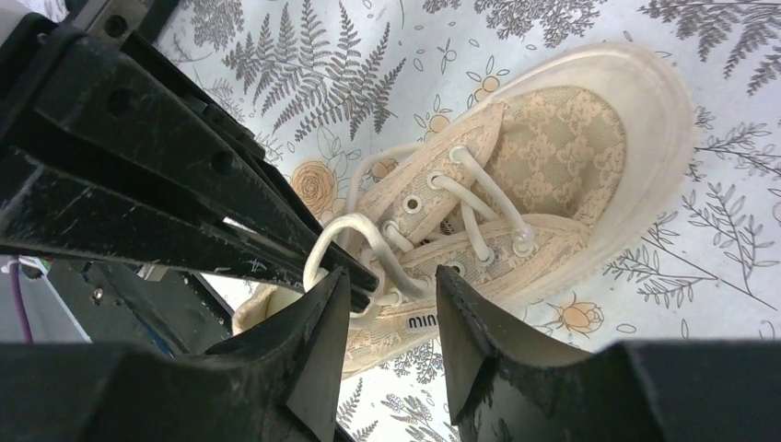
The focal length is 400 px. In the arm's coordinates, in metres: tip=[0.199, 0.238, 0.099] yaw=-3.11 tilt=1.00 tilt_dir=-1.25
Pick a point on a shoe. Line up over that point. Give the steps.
Shoe: at (557, 163)
Where the gripper would land: (418, 270)
Gap right in the image ≈ 0.057 m
Gap up in the image ≈ 0.048 m
Image right, in the arm's axes = (cos(yaw), sin(yaw)) = (cos(-3.11), sin(-3.11)) = (-1.000, -0.032)
Image up, in the arm's axes = (-sin(yaw), cos(yaw)) = (0.032, -1.000)
Move = gap right × image right + gap up × image up = 0.057 × (-1.000, -0.032) + 0.048 × (0.032, -1.000) = (-0.055, -0.050) m
Goal = tip + move = (0.199, 0.238) + (-0.055, -0.050) = (0.144, 0.188) m
Length of the move = √((-0.055)² + (-0.050)²) = 0.074 m
Lined up before moving (within 0.02 m)? 0.074 ≥ 0.02, so no
